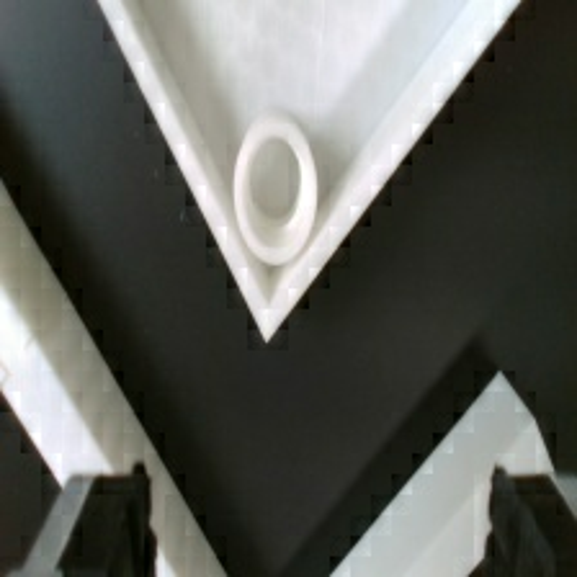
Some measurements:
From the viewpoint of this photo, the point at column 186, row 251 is 183 millimeters away.
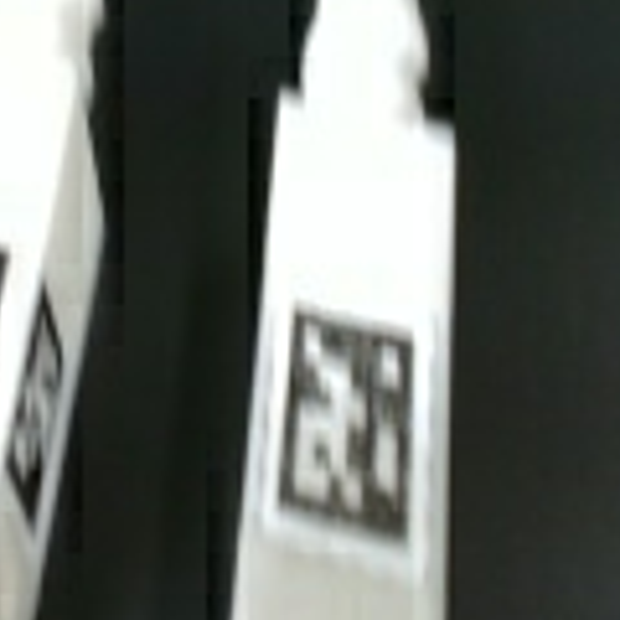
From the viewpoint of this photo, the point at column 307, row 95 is 152 millimeters away.
